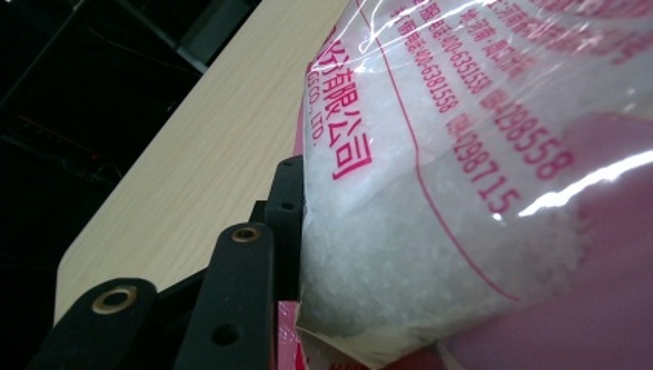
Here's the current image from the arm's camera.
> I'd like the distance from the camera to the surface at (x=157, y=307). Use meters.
approximately 0.062 m
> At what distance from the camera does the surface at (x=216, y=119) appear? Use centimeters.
approximately 36.8 cm
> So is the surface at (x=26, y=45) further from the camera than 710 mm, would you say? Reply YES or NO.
YES
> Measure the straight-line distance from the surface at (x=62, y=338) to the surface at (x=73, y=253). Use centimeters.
approximately 49.0 cm
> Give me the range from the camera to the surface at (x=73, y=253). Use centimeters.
approximately 43.6 cm
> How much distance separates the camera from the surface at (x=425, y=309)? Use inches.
approximately 2.4 in
